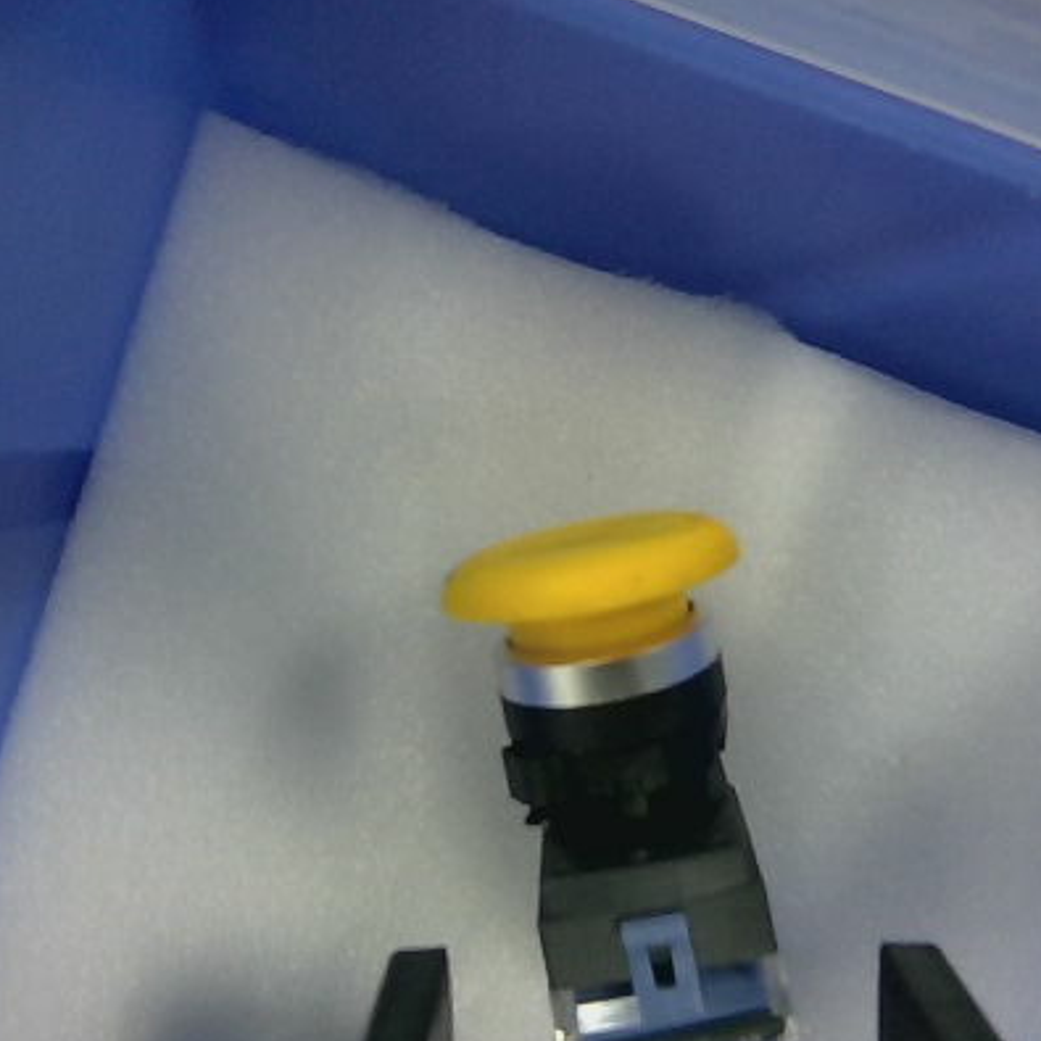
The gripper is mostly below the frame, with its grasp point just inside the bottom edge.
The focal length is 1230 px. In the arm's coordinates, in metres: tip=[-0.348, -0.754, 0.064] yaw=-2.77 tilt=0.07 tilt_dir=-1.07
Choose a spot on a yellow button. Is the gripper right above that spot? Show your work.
Yellow button: pixel (610, 699)
Going straight down, the gripper lands at: (662, 1010)
Error right in the image ~ -0.006 m
Error up in the image ~ 0.042 m
Image right, in the arm's axes = (cos(yaw), sin(yaw)) = (cos(-2.77), sin(-2.77)) = (-0.932, -0.363)
Image up, in the arm's axes = (-sin(yaw), cos(yaw)) = (0.363, -0.932)
Move = error right * image right + error up * image up = -0.006 * (-0.932, -0.363) + 0.042 * (0.363, -0.932) = (0.021, -0.037) m
New position = tip + move = (-0.348, -0.754) + (0.021, -0.037) = (-0.327, -0.791) m
Distance to move = sqrt(0.021**2 + (-0.037)**2) = 0.043 m
Lined up (within 0.02 m)? 0.043 >= 0.02, so no
